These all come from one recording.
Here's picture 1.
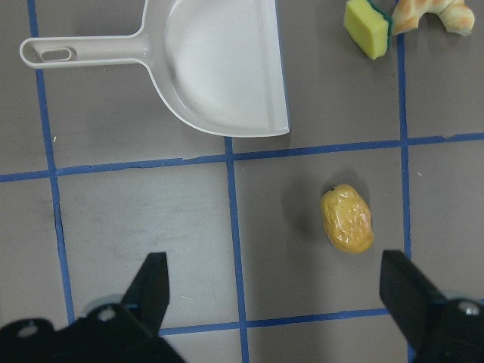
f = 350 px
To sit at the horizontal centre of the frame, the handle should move right.
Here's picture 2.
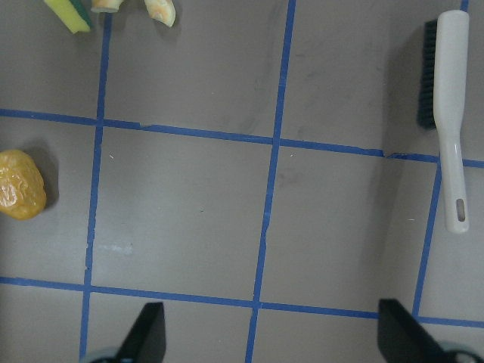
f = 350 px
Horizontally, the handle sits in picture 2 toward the right.
